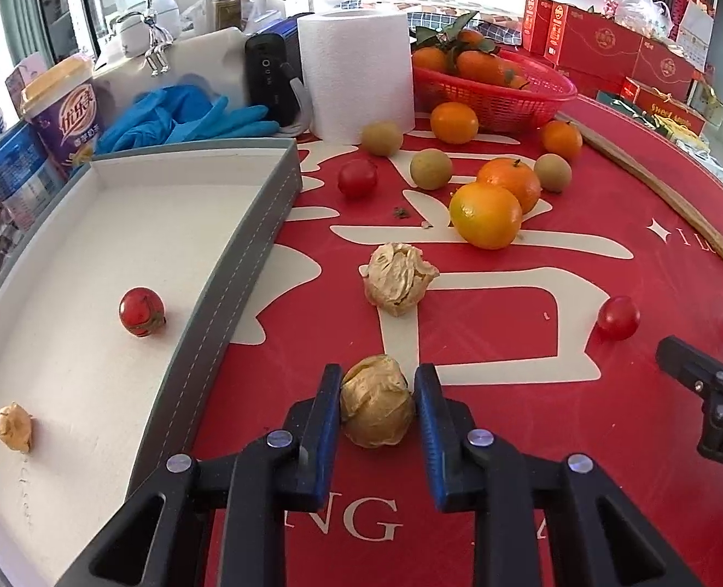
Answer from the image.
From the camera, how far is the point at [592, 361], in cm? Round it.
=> 13 centimetres.
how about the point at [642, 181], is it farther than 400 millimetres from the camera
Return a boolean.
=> False
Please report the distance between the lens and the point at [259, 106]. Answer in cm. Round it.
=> 24 centimetres.
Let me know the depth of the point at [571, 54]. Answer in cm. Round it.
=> 91 centimetres.
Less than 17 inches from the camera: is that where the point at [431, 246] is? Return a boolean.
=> True
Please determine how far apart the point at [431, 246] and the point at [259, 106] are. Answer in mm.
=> 187 millimetres.
